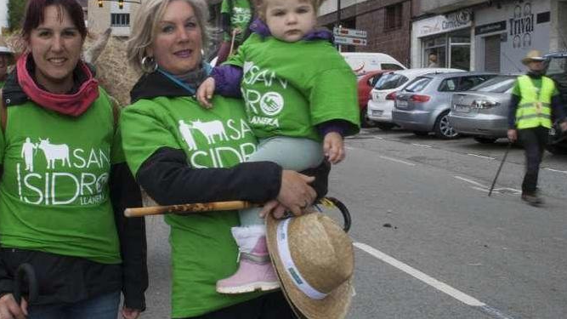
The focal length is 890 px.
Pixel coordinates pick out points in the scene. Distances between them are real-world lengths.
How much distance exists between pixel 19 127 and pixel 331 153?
39.9 inches

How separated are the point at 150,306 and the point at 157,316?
0.26 meters

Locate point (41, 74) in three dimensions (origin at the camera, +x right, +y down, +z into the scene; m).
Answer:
(-0.80, -0.28, 2.91)

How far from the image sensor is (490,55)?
30.5 metres

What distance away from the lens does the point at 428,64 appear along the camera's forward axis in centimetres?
3505

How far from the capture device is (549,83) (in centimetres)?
1196

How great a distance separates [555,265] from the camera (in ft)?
25.2

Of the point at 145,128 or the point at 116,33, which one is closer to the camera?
the point at 145,128

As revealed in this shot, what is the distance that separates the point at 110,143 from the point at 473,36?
1162 inches

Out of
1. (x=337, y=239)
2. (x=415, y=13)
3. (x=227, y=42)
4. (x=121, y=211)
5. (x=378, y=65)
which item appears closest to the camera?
(x=337, y=239)

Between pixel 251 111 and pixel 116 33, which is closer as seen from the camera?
pixel 251 111

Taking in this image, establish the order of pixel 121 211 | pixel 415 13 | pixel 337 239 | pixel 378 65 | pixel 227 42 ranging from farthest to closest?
1. pixel 415 13
2. pixel 378 65
3. pixel 227 42
4. pixel 121 211
5. pixel 337 239

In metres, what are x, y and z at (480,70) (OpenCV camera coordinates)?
(6.72, -3.04, 30.49)

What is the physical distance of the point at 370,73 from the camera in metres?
25.4

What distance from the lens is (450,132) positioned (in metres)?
21.1

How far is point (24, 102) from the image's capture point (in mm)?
2828

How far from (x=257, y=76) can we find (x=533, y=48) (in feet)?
85.8

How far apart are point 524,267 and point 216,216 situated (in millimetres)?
5480

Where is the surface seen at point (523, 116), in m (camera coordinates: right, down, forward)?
(3.15, -0.56, 11.77)

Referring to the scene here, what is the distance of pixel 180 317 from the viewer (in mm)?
2631

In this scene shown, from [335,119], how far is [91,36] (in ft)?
10.3

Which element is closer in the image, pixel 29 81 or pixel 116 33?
pixel 29 81

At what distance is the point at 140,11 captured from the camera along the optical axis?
278cm
